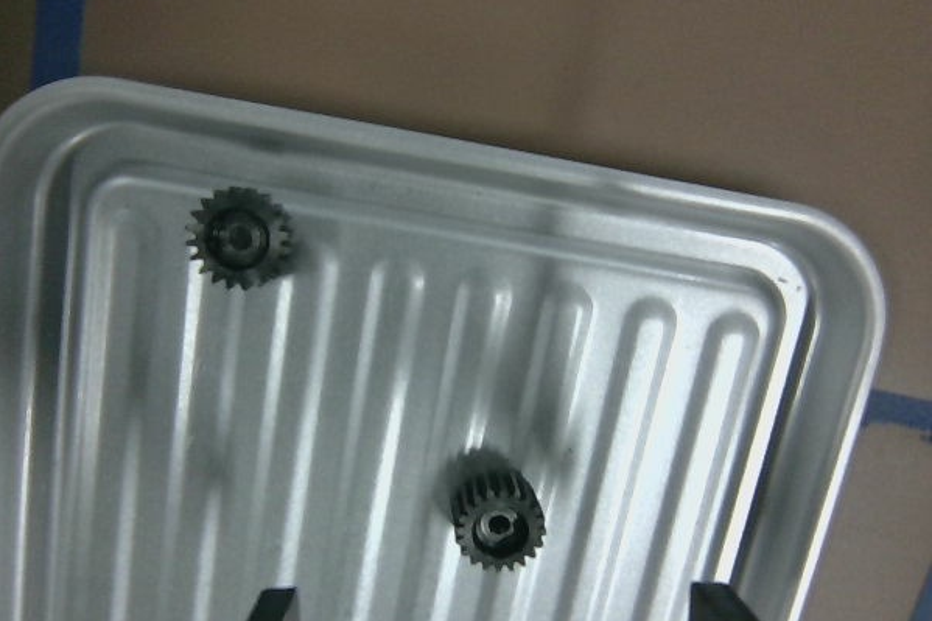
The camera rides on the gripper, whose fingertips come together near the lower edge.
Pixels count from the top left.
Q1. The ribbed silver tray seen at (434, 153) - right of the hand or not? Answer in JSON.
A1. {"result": false}

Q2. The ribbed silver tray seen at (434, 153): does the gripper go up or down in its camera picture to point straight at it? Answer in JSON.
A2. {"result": "up"}

